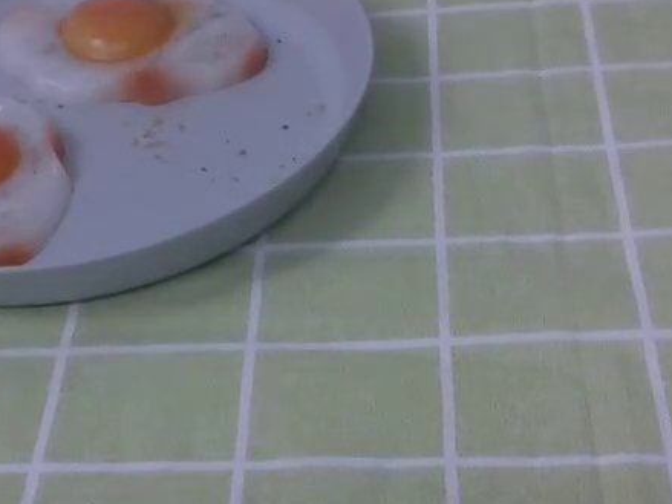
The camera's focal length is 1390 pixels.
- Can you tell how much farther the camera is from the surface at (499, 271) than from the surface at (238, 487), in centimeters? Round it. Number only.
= 5
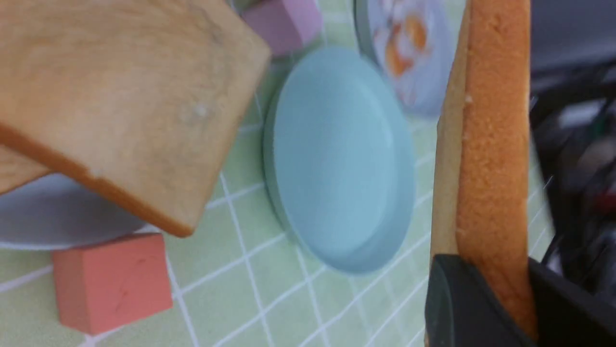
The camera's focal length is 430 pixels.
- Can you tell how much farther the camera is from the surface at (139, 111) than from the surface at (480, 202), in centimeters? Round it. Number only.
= 7
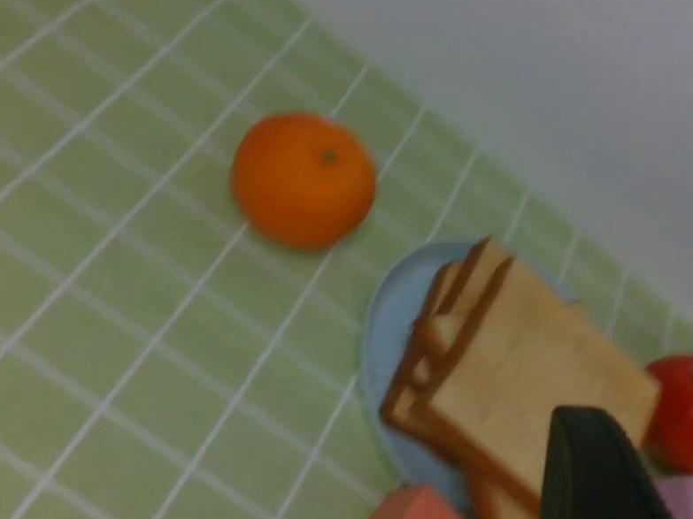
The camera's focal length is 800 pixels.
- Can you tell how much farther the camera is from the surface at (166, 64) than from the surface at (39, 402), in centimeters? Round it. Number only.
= 12
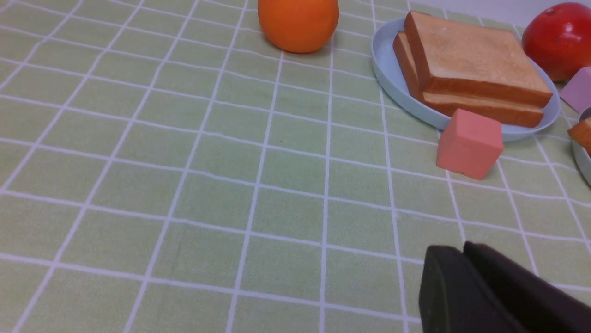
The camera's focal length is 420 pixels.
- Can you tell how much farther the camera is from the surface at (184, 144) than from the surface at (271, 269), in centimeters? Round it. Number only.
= 5
